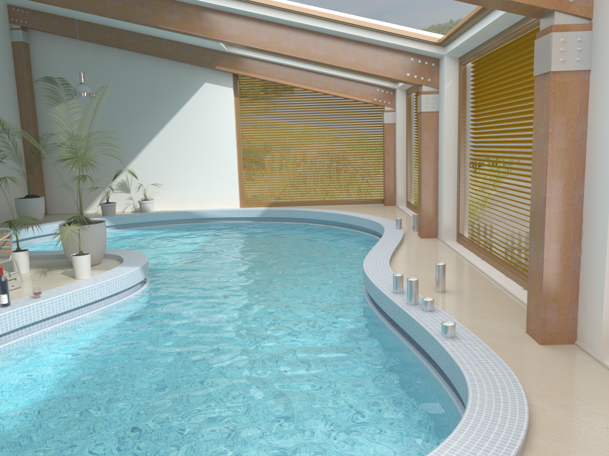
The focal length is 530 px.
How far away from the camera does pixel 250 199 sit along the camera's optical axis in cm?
2493

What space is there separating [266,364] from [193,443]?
4.37 feet

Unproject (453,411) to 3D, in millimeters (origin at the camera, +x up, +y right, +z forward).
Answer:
(-1342, 1086, 3845)

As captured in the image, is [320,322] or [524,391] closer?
[524,391]

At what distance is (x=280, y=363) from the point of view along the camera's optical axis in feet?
15.8

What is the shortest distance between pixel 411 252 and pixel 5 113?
11159mm

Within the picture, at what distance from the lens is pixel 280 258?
9264 millimetres

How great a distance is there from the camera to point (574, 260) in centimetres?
425

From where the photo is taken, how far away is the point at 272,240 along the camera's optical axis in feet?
36.4

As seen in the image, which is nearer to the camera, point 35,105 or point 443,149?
point 443,149

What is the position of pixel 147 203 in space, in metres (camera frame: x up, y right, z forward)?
(0.64, -4.19, 14.10)

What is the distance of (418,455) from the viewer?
3.32 meters

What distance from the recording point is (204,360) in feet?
16.2

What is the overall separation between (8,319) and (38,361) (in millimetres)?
805

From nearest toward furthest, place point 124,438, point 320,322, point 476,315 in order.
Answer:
1. point 124,438
2. point 476,315
3. point 320,322

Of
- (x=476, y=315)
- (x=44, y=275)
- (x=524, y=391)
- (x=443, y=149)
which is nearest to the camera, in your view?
(x=524, y=391)

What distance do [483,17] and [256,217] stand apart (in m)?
8.41

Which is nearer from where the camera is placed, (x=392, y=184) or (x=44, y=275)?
(x=44, y=275)

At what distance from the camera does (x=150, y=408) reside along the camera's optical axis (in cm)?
404

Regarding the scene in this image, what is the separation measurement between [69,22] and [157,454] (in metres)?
13.3

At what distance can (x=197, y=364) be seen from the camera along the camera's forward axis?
4.84 meters

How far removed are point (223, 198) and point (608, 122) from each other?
11.7m

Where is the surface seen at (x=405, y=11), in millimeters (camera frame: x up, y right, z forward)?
(7714, 3608, 18767)
